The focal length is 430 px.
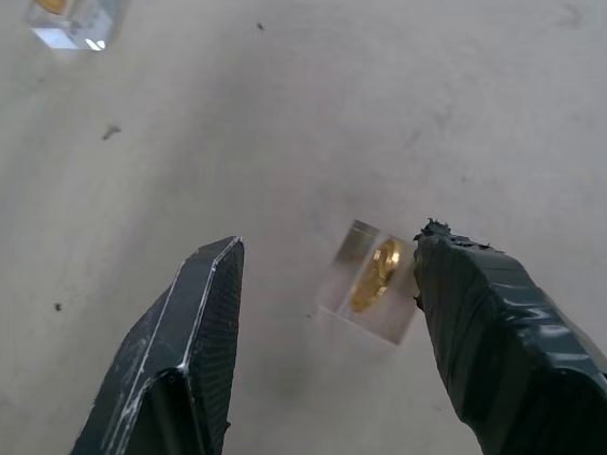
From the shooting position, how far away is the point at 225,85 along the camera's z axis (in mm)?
167

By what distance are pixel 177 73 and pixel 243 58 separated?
29mm

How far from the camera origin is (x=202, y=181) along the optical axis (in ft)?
0.499

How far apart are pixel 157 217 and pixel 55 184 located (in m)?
0.051

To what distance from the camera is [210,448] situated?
68mm

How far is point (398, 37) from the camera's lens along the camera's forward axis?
0.161m

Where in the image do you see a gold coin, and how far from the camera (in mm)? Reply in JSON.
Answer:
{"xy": [378, 275], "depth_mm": 126}

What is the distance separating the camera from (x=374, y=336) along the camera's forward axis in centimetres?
11.9

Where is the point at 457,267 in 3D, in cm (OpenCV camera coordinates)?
(2.9, 0.8, 8.3)

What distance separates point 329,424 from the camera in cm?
10.8

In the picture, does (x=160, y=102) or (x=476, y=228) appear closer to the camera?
(x=476, y=228)

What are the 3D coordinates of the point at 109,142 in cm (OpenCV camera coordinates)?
(-7.9, -3.5, 16.9)

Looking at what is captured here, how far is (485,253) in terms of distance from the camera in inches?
3.13

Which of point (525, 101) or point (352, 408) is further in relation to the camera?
point (525, 101)

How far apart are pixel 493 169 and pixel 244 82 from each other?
96 mm

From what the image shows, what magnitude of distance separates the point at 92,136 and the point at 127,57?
42 millimetres

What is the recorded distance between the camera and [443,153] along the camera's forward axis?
0.140 metres

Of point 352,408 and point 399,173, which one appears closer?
point 352,408
